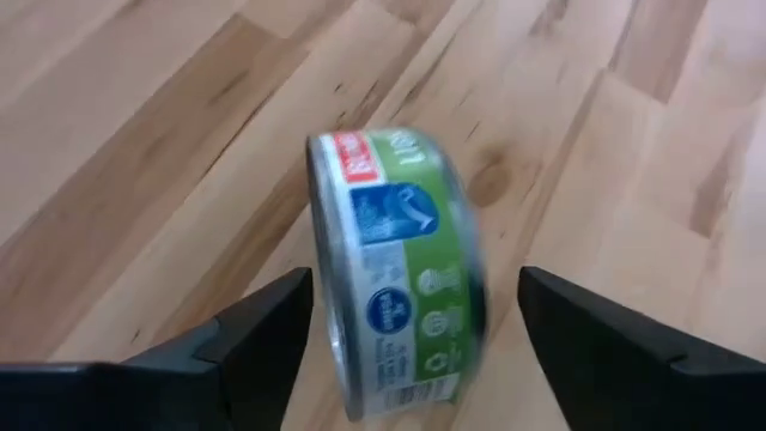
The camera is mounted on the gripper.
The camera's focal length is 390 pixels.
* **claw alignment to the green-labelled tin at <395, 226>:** left 0.8cm and up 2.5cm
